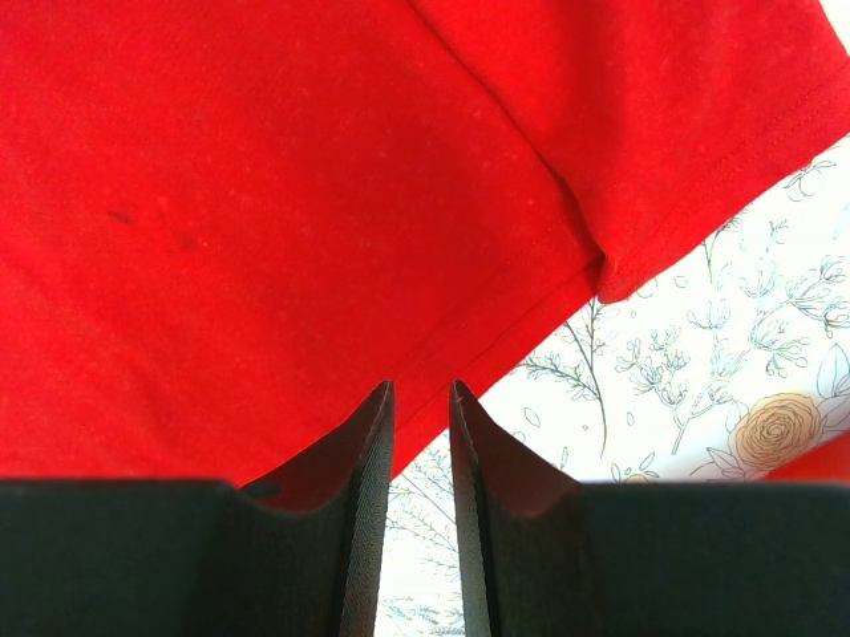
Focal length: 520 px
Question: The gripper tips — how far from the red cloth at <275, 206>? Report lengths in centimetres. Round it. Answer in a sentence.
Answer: It's 9 centimetres.

